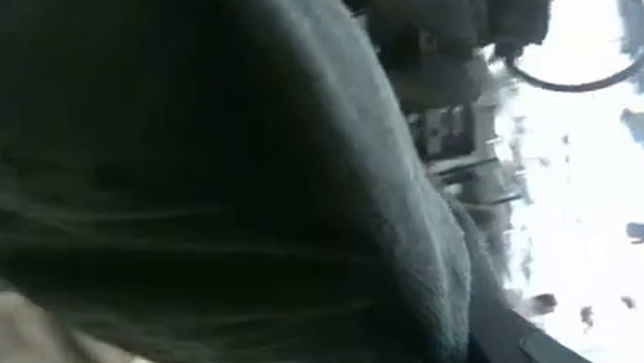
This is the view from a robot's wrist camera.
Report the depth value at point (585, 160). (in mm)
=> About 3937 millimeters.
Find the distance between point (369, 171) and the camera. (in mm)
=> Approximately 82 millimeters.
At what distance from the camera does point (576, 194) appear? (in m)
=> It's 3.951 meters away.
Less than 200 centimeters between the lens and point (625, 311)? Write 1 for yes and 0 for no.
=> 0
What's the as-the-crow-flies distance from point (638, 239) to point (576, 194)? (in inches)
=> That's roughly 22.4 inches.
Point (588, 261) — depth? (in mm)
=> Maybe 3878 millimeters.
